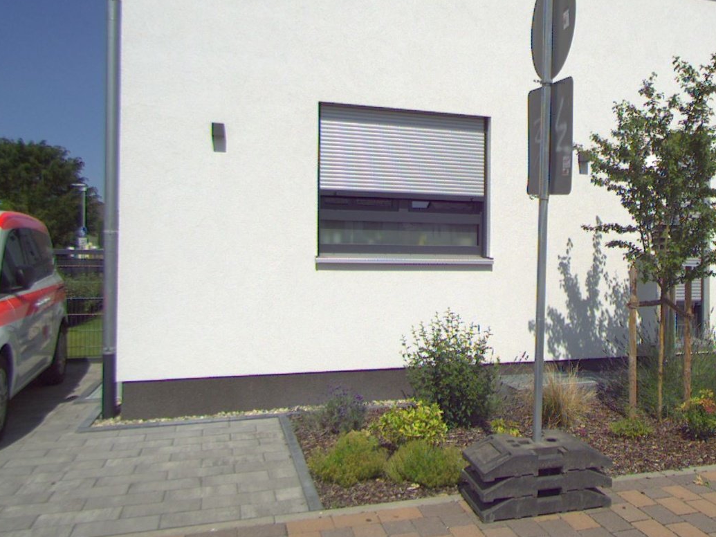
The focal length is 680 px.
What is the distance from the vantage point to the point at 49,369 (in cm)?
806

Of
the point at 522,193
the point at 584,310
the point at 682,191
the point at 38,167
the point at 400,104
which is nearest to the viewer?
the point at 522,193

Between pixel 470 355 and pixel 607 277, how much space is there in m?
2.37

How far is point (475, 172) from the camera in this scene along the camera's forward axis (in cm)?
678

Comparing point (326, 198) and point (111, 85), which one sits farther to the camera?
point (326, 198)

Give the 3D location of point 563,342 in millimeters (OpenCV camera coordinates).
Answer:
(2139, 744, 6877)

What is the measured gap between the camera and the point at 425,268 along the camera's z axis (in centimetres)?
658

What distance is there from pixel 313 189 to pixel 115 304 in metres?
1.89

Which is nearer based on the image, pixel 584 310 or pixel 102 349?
pixel 102 349

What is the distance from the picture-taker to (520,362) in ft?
22.2

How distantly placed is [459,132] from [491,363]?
7.31 feet

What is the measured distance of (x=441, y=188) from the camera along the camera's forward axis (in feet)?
21.9

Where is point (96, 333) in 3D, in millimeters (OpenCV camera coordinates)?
(-2141, 522, 6249)

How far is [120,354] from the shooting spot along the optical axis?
607 centimetres

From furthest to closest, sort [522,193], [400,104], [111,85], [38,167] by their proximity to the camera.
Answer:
1. [38,167]
2. [400,104]
3. [111,85]
4. [522,193]

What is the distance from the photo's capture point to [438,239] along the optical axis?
6900mm

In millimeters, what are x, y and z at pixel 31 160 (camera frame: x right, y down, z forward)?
(-16664, -5428, 39252)

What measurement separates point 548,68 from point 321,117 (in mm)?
3223

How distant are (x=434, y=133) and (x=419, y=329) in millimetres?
1845

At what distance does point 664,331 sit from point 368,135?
11.2 ft

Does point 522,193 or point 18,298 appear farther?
point 18,298

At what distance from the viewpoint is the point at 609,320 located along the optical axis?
695 centimetres

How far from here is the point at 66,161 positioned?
39.5 metres
